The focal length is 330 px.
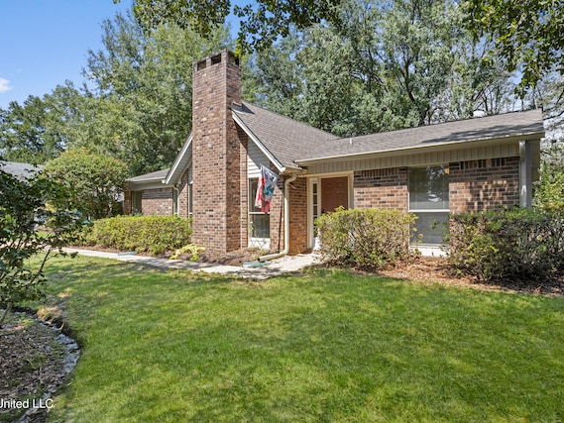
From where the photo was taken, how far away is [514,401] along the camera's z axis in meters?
2.59

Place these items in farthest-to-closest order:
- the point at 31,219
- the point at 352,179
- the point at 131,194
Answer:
the point at 131,194 → the point at 352,179 → the point at 31,219

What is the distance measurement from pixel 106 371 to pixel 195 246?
7.60m

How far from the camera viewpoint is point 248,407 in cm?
261

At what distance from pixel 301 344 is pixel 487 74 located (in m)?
21.7

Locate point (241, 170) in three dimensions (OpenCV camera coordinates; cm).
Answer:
(-136, -136, 1098)

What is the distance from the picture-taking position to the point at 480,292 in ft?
18.1

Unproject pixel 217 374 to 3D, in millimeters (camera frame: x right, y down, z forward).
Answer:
(-605, 1535, 3087)

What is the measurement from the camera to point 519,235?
5.86 m

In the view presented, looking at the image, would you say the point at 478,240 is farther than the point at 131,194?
No

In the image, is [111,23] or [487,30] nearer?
[487,30]

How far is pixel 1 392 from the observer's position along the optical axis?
3.00 metres

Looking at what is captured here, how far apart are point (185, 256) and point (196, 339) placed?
22.2 feet

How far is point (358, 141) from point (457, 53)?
1399 centimetres

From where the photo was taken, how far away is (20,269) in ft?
12.1

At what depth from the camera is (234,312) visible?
4843 mm

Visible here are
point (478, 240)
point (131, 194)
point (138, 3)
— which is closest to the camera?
point (478, 240)

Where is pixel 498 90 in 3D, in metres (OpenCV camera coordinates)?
(14.68, -8.21, 22.26)

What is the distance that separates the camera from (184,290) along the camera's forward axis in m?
6.12

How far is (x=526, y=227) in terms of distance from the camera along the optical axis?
5.81m

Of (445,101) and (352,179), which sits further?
(445,101)

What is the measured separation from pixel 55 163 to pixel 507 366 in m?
18.0

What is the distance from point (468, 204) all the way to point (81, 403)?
8222 mm
